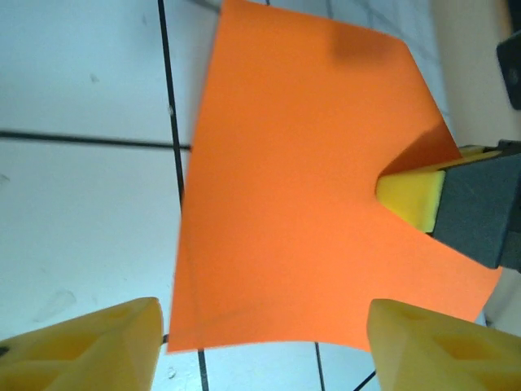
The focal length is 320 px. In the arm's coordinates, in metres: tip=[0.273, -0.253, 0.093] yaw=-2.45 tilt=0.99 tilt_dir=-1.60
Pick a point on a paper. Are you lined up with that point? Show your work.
Paper: pixel (293, 187)
Going straight down, the gripper lands at: (134, 296)
Gap right in the picture: about 0.075 m
Gap up in the picture: about 0.060 m
Picture right, in the arm's axes = (cos(yaw), sin(yaw)) = (cos(-2.45), sin(-2.45)) = (-0.770, -0.638)
Picture up, in the arm's axes = (-sin(yaw), cos(yaw)) = (0.638, -0.770)
Move = gap right * picture right + gap up * picture up = 0.075 * (-0.770, -0.638) + 0.060 * (0.638, -0.770) = (-0.019, -0.094) m
Goal = tip + move = (0.273, -0.253) + (-0.019, -0.094) = (0.254, -0.347) m
Distance to move = sqrt((-0.019)^2 + (-0.094)^2) = 0.096 m
Lined up (within 0.02 m)? 0.096 >= 0.02, so no
